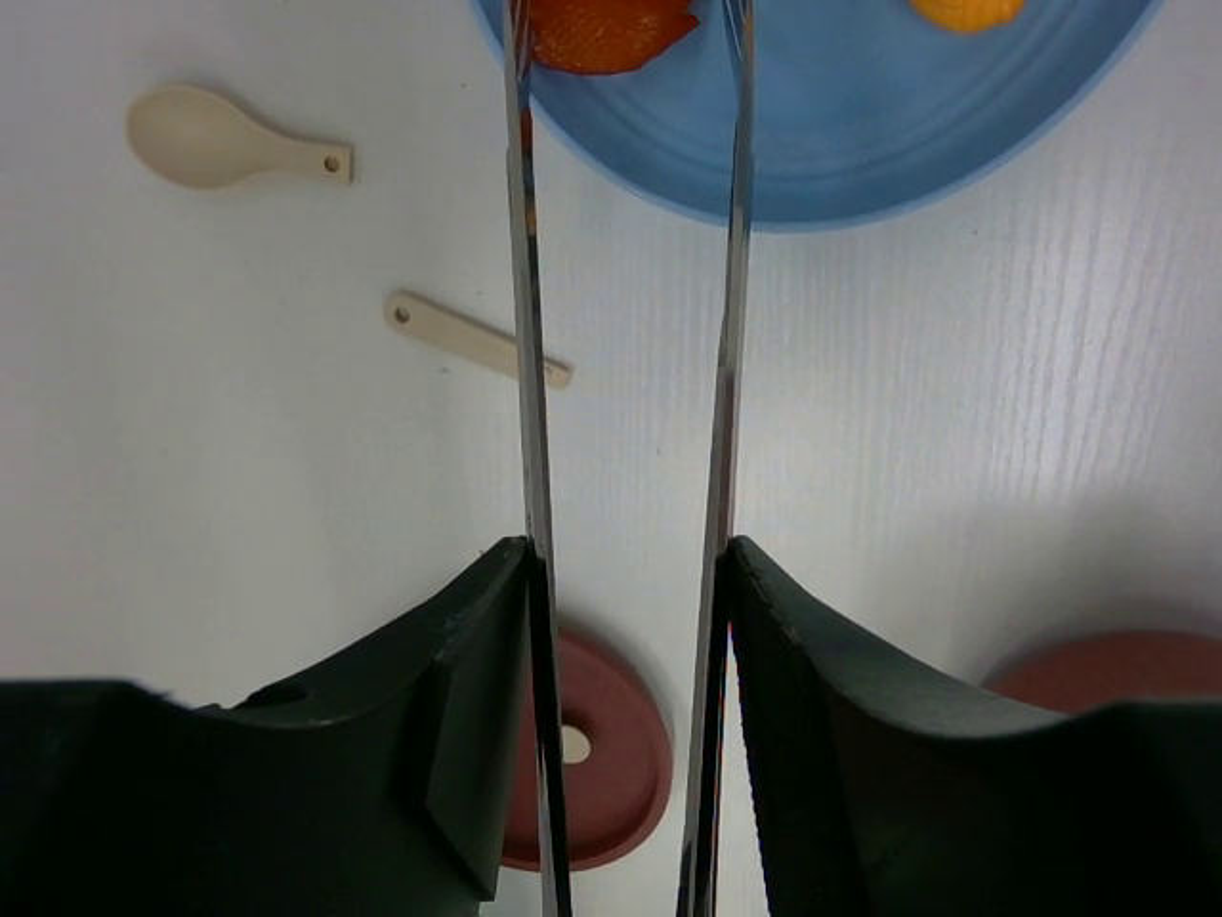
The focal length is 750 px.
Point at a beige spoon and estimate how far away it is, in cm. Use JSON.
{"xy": [188, 132], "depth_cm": 25.4}
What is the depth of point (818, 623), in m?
0.098
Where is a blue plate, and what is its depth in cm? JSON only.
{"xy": [884, 109], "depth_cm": 22.2}
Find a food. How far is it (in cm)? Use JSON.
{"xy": [583, 37], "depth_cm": 21.5}
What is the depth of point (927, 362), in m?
0.255
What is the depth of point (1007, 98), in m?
0.212
